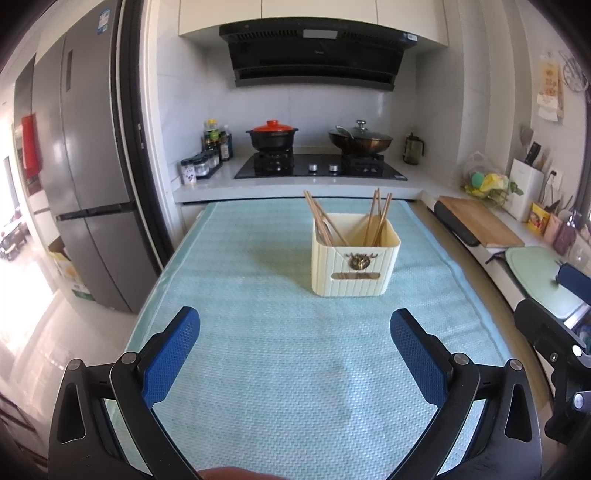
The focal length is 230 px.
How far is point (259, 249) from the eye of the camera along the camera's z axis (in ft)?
1.924

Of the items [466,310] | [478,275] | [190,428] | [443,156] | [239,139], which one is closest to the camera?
[190,428]

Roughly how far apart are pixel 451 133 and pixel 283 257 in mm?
984

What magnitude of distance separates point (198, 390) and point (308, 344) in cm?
19.9

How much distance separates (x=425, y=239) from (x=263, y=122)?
106.7cm

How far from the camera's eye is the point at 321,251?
390 millimetres

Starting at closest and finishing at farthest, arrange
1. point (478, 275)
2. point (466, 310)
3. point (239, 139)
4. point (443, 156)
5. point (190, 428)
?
point (190, 428) < point (466, 310) < point (478, 275) < point (443, 156) < point (239, 139)

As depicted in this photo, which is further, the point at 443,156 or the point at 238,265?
the point at 443,156

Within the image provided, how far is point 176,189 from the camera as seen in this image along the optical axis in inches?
33.11

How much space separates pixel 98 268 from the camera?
99.9 centimetres

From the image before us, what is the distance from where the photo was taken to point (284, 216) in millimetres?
731

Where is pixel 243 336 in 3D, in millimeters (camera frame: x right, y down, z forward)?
(-88, 163, 372)

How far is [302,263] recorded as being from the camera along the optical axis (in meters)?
0.539

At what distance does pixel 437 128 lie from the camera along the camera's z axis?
898 millimetres

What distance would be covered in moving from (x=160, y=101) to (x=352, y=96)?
1007 millimetres

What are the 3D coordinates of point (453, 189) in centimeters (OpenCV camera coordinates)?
(72.9, -25.2, 83.6)

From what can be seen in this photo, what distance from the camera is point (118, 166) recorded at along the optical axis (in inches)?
26.79

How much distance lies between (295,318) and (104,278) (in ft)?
4.371

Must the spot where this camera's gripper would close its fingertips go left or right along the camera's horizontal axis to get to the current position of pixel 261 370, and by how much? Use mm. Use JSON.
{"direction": "left", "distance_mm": 50}

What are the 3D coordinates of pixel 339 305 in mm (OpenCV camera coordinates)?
(89, 119, 427)

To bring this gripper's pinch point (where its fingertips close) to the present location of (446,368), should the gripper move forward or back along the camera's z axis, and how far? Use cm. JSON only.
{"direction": "back", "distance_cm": 7.2}

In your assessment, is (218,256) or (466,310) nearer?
(466,310)

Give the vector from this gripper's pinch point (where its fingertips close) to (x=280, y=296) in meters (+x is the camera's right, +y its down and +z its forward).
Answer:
(-0.026, 0.071, 0.323)

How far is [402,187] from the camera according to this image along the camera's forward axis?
31.99 inches

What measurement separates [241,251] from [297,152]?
88.7 cm

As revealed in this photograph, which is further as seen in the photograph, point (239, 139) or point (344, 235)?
point (239, 139)

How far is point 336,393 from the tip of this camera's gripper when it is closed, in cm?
24.4
